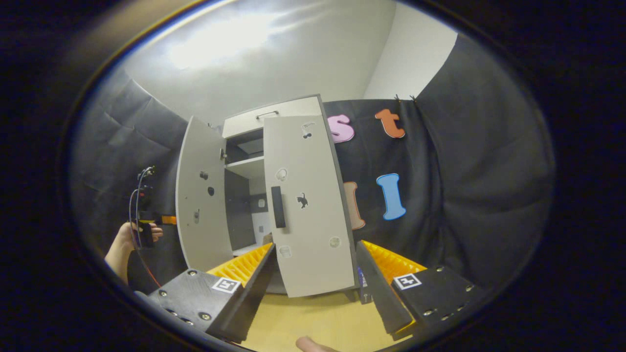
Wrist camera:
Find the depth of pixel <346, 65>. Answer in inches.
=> 61
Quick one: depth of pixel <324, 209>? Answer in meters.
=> 0.52
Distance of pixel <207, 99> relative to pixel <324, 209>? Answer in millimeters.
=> 2375
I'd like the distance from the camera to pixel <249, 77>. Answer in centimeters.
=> 150
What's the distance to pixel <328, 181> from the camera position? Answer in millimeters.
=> 560
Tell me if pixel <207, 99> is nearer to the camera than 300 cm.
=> yes
